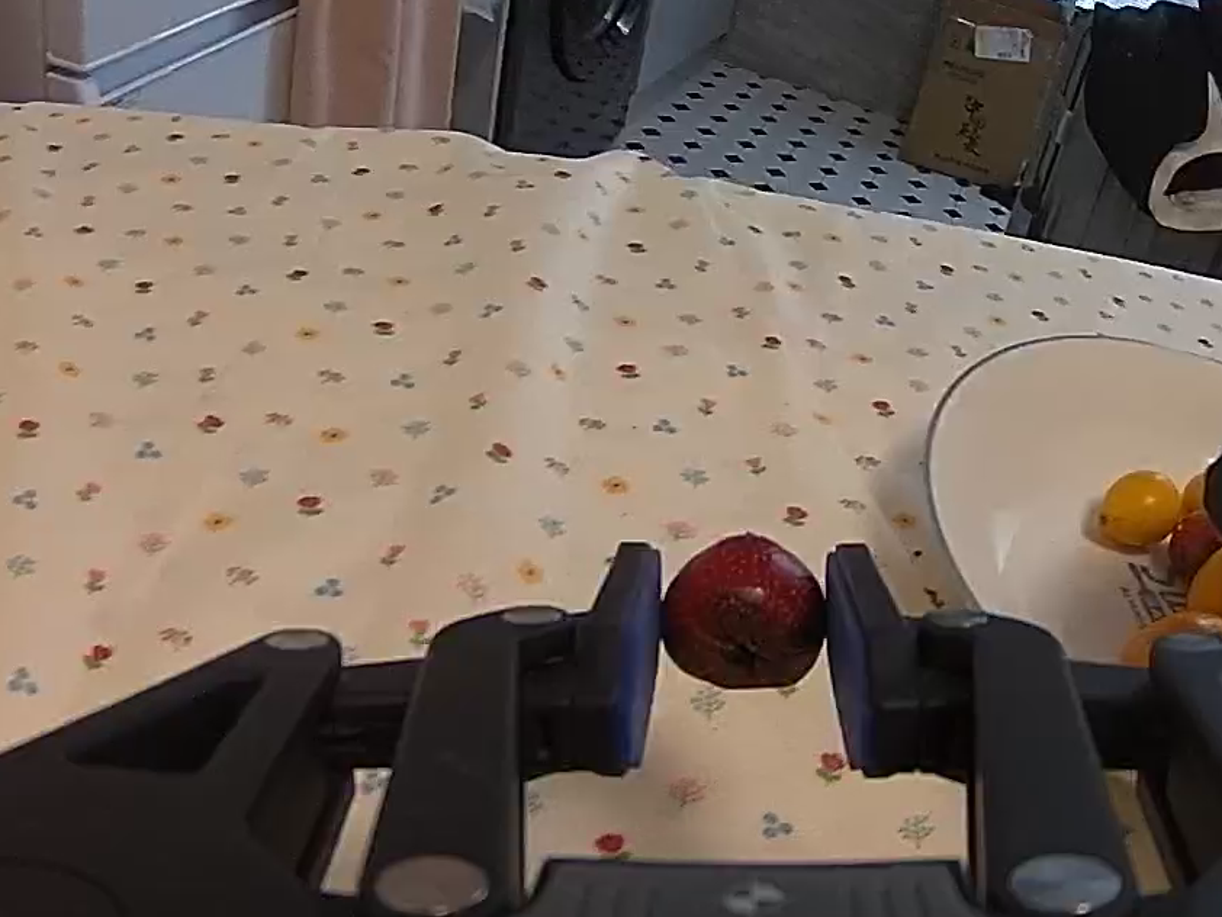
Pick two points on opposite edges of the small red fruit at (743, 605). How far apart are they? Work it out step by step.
Actual size: about 2.0 cm
Edge pixels: (743, 534), (743, 688)
Size in the image = 688 - 534 = 154 px
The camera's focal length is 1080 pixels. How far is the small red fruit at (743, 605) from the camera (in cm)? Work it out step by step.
Depth = focal length * actual size / size in the image = 1080 * 2.0 / 154 = 14.0 cm
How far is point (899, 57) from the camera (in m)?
2.68
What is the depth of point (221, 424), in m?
0.28
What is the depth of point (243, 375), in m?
0.30
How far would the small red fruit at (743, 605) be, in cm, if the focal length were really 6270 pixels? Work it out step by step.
Depth = focal length * actual size / size in the image = 6270 * 2.0 / 154 = 81.4 cm
